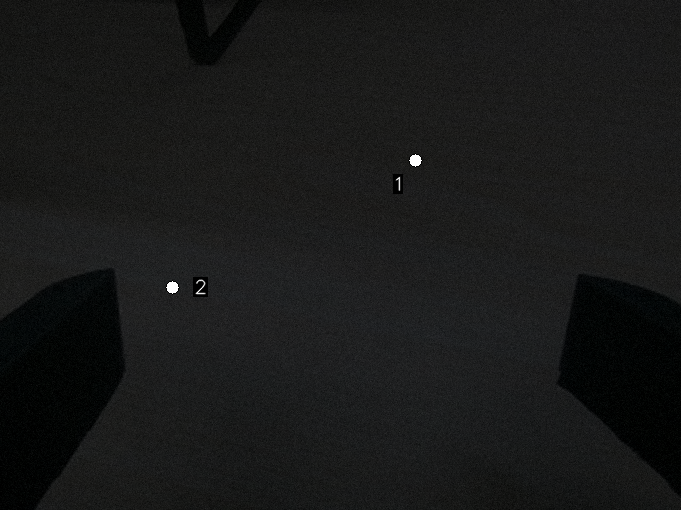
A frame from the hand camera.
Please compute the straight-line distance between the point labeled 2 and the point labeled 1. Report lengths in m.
The point labeled 2 and the point labeled 1 sit about 0.130 m from each other.
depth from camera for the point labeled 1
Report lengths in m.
Relative to the camera, the point labeled 1 sits at a depth of 0.232 m.
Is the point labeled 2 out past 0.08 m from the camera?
yes
